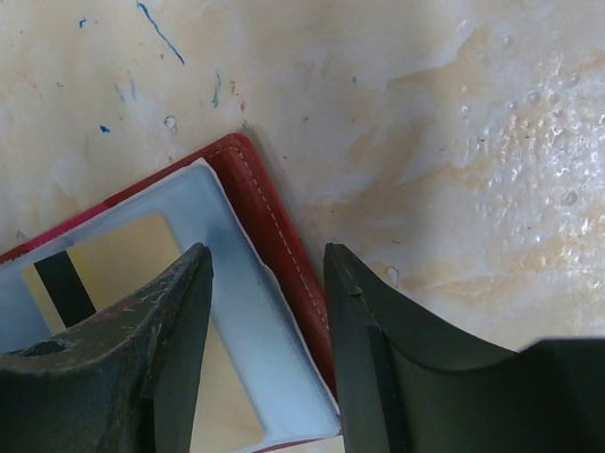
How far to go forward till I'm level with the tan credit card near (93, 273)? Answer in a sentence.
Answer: Ignoring sideways offset, the tan credit card near (93, 273) is ahead of the fingertips along the gripper's pointing direction by 1 centimeter.
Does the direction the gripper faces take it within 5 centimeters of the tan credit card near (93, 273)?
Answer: No.
